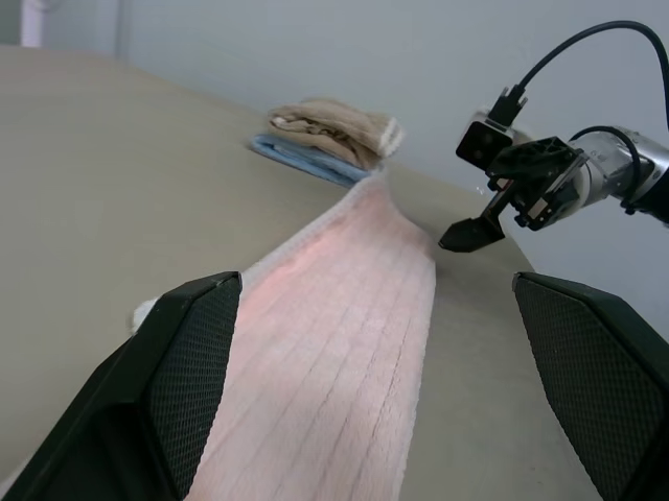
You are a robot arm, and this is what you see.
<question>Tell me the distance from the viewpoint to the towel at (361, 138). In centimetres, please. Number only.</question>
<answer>45.8</answer>
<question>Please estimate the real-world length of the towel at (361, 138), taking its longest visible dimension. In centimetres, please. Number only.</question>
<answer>14.1</answer>
